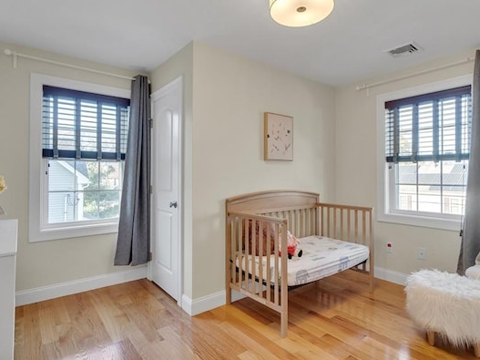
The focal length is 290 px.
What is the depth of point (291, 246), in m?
2.512
